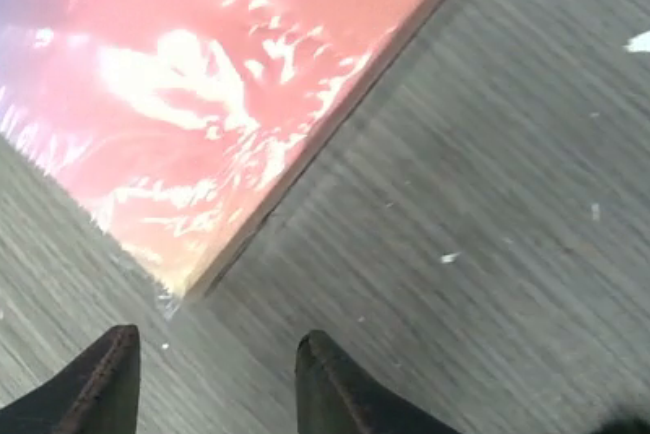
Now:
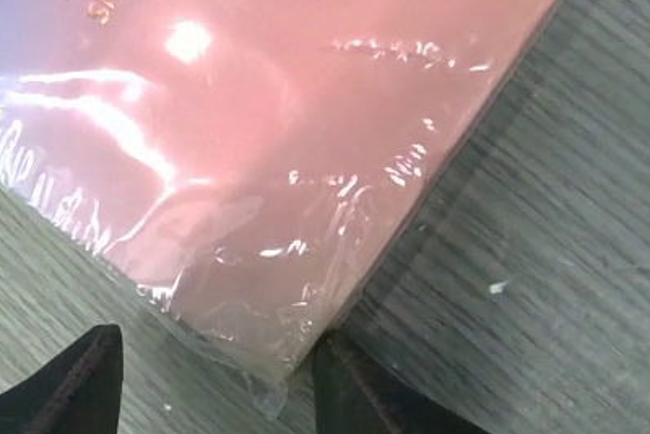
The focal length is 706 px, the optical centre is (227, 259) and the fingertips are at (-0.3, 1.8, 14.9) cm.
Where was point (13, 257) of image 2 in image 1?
[41, 209]
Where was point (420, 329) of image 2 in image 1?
[383, 289]
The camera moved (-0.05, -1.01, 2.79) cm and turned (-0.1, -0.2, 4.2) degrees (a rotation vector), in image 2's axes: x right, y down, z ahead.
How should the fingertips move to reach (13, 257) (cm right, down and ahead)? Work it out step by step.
In image 1: (41, 209)
Lens distortion: small
Without the rotation = (41, 209) rotated by (0.1, 0.2, -4.2) degrees = (40, 221)
Parallax in y = 221 − 257 = -36 px
Pixels from centre = 221 − 259 = -38 px
Depth = (focal length × move down − pixels from centre × move ahead) ÷ parallax = (706 × (-1.01) − (-38) × 2.79) ÷ (-36) = (-713.06 − (-106.02)) ÷ (-36) = -607.04 ÷ (-36) = 16.9 cm
Right of the camera = (x − centre x) × depth ÷ focal length = (13 − 227) × 16.9 ÷ 706 = -5.1 cm
Down from the camera = (y − centre y) × depth ÷ focal length = (257 − 259) × 16.9 ÷ 706 = 0.0 cm
From the fingertips = (right, down, depth) − fingertips = (-5.1, 0.0, 16.9) − (-0.3, 1.8, 14.9) = (-4.8, -1.8, 2.0) cm
Would the fingertips close on that exact spot? no
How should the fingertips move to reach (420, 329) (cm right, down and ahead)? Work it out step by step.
In image 1: (383, 289)
Lens distortion: small
Without the rotation = (383, 289) rotated by (0.1, 0.2, -4.2) degrees = (387, 276)
Parallax in y = 276 − 329 = -53 px
Pixels from centre = 276 − 259 = 17 px
Depth = (focal length × move down − pixels from centre × move ahead) ÷ parallax = (706 × (-1.01) − 17 × 2.79) ÷ (-53) = (-713.06 − 47.43) ÷ (-53) = -760.49 ÷ (-53) = 14.3 cm
Right of the camera = (x − centre x) × depth ÷ focal length = (420 − 227) × 14.3 ÷ 706 = 3.9 cm
Down from the camera = (y − centre y) × depth ÷ focal length = (329 − 259) × 14.3 ÷ 706 = 1.4 cm
From the fingertips = (right, down, depth) − fingertips = (3.9, 1.4, 14.3) − (-0.3, 1.8, 14.9) = (4.2, -0.4, -0.6) cm
Would the fingertips close on that exact spot? maybe
